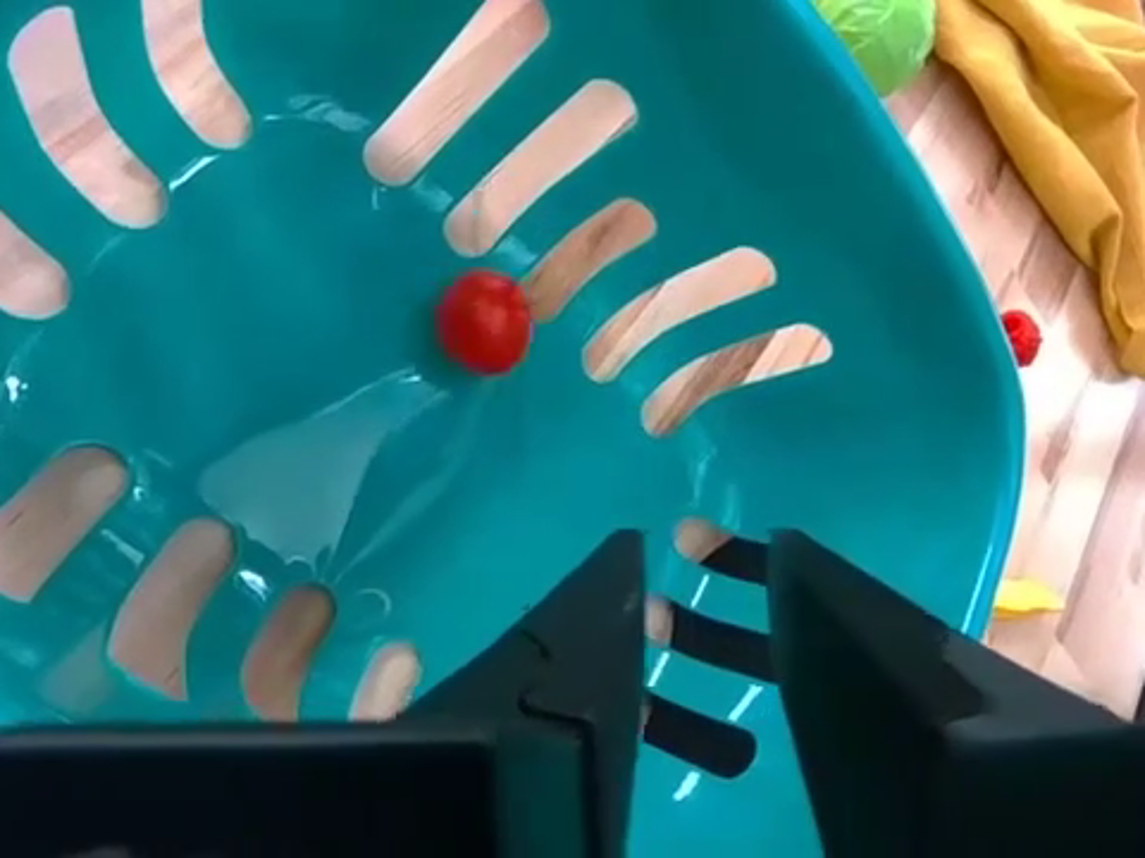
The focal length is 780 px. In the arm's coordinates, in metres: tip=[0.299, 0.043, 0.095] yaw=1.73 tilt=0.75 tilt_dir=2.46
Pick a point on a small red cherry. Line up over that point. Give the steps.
Small red cherry: pixel (483, 308)
Where the gripper would land: (440, 552)
Error right in the picture ≈ 0.004 m
Error up in the picture ≈ 0.063 m
Picture right, in the arm's axes = (cos(yaw), sin(yaw)) = (cos(1.73), sin(1.73)) = (-0.159, 0.987)
Picture up, in the arm's axes = (-sin(yaw), cos(yaw)) = (-0.987, -0.159)
Move = error right · picture right + error up · picture up = 0.004 · (-0.159, 0.987) + 0.063 · (-0.987, -0.159) = (-0.063, -0.006) m
Goal = tip + move = (0.299, 0.043) + (-0.063, -0.006) = (0.236, 0.037) m
Distance to move = √((-0.063)² + (-0.006)²) = 0.063 m
Already lined up (within 0.02 m)? 0.063 ≥ 0.02, so no
